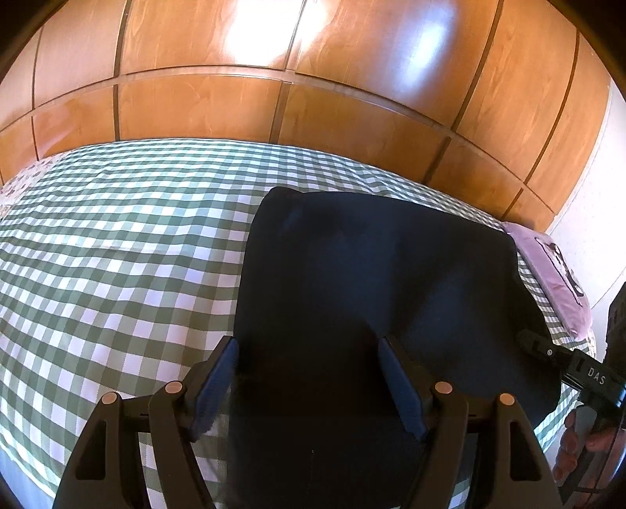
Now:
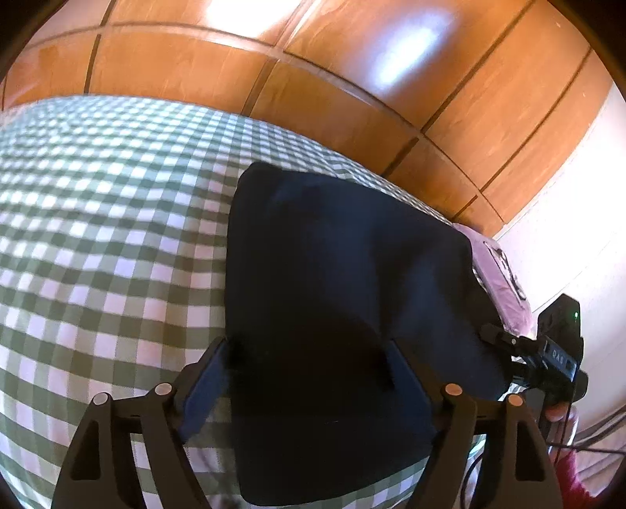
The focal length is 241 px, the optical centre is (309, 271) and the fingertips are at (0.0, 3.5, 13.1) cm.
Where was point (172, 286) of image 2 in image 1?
[194, 313]
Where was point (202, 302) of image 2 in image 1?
[220, 327]
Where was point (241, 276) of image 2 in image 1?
[253, 297]
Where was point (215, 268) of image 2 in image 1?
[235, 295]
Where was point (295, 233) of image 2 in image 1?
[311, 254]
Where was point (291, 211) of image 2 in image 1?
[308, 233]
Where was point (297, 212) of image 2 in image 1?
[315, 233]
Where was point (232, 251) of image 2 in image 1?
[246, 275]
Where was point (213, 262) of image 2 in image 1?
[234, 290]
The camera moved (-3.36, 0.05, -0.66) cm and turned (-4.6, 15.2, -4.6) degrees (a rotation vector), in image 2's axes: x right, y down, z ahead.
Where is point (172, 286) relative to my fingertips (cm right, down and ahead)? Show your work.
Match in image 1: (194, 313)
Lens distortion: noticeable, but triangulation still works here
Without the rotation = (194, 313) rotated by (4.6, -15.2, 4.6) degrees = (101, 285)
Parallax in x = 101 - 172 = -71 px
Pixels from centre = 101 - 309 = -208 px
Depth = (focal length * move right - pixels from centre * move ahead) / parallax = (241 * (-3.36) - (-208) * (-0.66)) / (-71) = (-809.76 - 137.28) / (-71) = -947.04 / (-71) = 13.3 cm
Right of the camera ~ -8.6 cm
Down from the camera ~ 0.9 cm
Offset = (right, down, depth) - fingertips = (-8.6, 0.9, 13.3) - (0.0, 3.5, 13.1) = (-8.6, -2.6, 0.2) cm
Would the fingertips close on that exact spot? no
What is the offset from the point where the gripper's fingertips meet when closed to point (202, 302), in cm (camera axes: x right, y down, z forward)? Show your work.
Match in image 1: (220, 327)
Lens distortion: small
Without the rotation = (220, 327) rotated by (4.6, -15.2, 4.6) degrees = (135, 303)
Parallax in x = 135 - 202 = -67 px
Pixels from centre = 135 - 309 = -174 px
Depth = (focal length * move right - pixels from centre * move ahead) / parallax = (241 * (-3.36) - (-174) * (-0.66)) / (-67) = (-809.76 - 114.84) / (-67) = -924.6 / (-67) = 13.8 cm
Right of the camera ~ -6.6 cm
Down from the camera ~ 1.9 cm
Offset = (right, down, depth) - fingertips = (-6.6, 1.9, 13.8) - (0.0, 3.5, 13.1) = (-6.6, -1.6, 0.7) cm
Would the fingertips close on that exact spot? no
